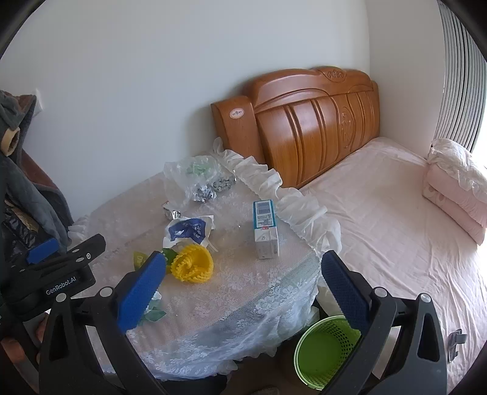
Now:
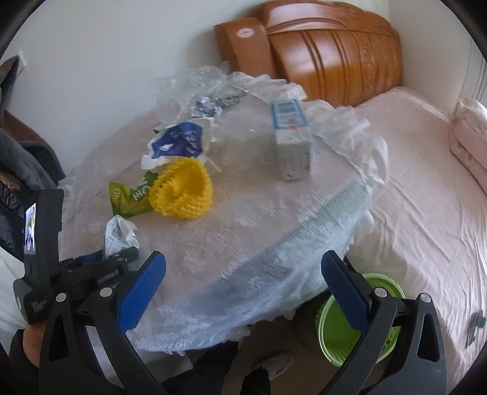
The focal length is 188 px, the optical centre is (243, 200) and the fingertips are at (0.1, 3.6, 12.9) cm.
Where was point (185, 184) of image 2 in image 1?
[195, 262]
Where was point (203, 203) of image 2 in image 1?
[207, 275]
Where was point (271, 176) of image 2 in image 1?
[251, 255]
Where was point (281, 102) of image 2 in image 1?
[261, 201]
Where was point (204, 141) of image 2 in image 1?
[207, 231]
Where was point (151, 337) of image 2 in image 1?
[167, 361]
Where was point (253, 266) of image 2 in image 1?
[240, 313]
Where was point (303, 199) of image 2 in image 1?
[272, 272]
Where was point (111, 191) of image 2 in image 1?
[135, 257]
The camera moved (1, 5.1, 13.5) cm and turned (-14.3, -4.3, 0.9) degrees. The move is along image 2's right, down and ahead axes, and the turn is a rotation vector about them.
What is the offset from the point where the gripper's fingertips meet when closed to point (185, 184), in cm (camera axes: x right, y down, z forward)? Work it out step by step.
Same point in image 1: (195, 262)
Lens distortion: too large to triangulate
Depth by eye ≈ 22.0 cm
Right of the camera ≈ -7.0 cm
Down from the camera ≈ -1.8 cm
Offset = (right, down, depth) - fingertips = (-7.0, -1.8, 22.0) - (0.1, 3.6, 12.9) = (-7.1, -5.4, 9.1) cm
Would closing now pinch that exact spot? no
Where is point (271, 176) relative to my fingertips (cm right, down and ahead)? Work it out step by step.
Same point in image 1: (251, 255)
Lens distortion: too large to triangulate
Depth by eye ≈ 25.7 cm
Right of the camera = (x - centre x) · depth / focal length = (271 - 243) · 25.7 / 188 = 3.8 cm
Down from the camera = (y - centre y) · depth / focal length = (176 - 200) · 25.7 / 188 = -3.3 cm
Offset = (right, down, depth) - fingertips = (3.8, -3.3, 25.7) - (0.1, 3.6, 12.9) = (3.7, -6.9, 12.8) cm
Would closing now pinch that exact spot? no
